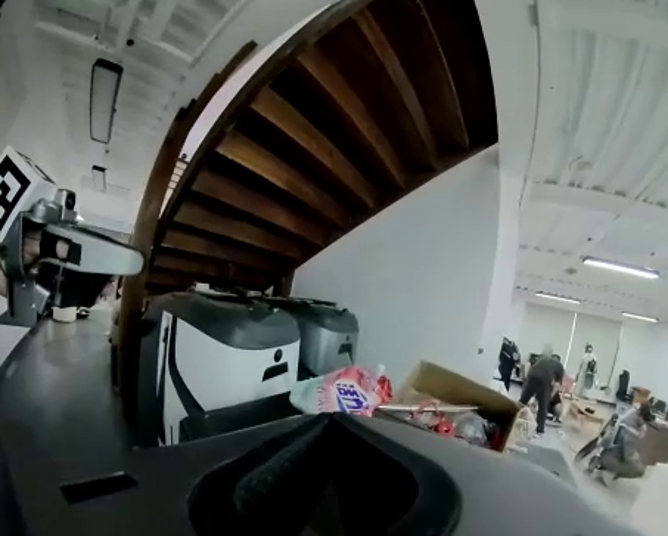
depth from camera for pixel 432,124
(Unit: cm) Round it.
134cm
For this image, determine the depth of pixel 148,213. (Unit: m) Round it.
1.30m
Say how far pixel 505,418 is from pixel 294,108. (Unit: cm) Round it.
185cm
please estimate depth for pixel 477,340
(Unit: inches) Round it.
51in
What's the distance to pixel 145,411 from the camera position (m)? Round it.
0.70m
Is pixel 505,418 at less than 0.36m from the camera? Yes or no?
no
